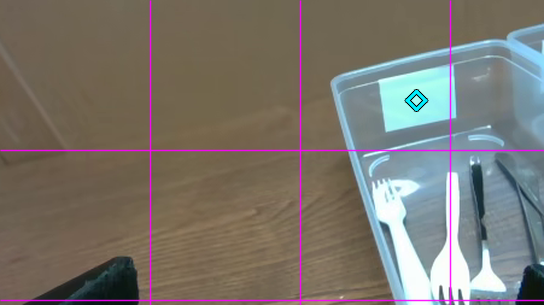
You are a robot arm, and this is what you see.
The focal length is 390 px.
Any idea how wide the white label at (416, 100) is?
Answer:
8.1 centimetres
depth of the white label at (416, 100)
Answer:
42.0 centimetres
